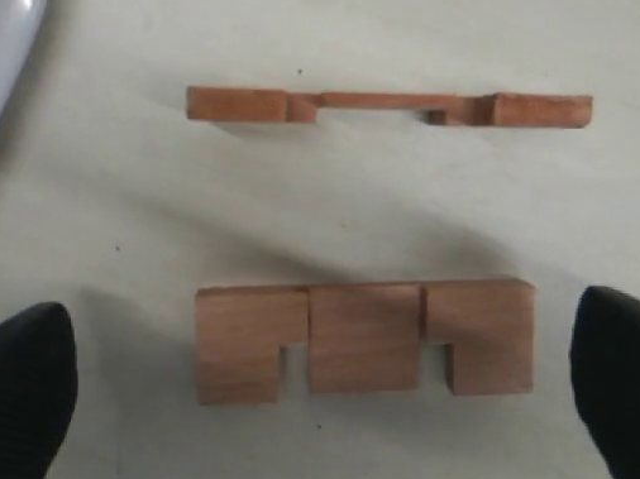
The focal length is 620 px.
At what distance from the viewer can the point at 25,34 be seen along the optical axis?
4.77 inches

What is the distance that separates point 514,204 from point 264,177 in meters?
0.06

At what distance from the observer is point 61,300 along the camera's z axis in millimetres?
139

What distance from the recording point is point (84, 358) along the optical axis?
0.14 meters

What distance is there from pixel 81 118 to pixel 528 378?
114 millimetres

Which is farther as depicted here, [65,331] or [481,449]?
[481,449]

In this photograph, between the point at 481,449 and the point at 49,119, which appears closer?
the point at 49,119

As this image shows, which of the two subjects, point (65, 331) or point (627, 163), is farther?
point (627, 163)

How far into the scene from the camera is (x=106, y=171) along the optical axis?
0.14 meters

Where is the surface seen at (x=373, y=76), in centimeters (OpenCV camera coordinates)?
(1.2, -3.6, 13.6)

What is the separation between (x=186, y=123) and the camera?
0.13 metres

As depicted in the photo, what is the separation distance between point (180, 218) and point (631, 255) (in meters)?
0.10

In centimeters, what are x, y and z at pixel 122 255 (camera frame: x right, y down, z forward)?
(-4.4, 0.4, 13.8)

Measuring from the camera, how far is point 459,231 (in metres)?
0.14

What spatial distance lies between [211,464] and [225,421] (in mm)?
11

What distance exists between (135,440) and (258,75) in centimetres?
8.8

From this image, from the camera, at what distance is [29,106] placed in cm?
13.1

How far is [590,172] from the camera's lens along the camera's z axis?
0.14m

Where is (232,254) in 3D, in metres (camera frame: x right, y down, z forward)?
(-0.020, 0.003, 0.140)

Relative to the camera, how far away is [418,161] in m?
0.14
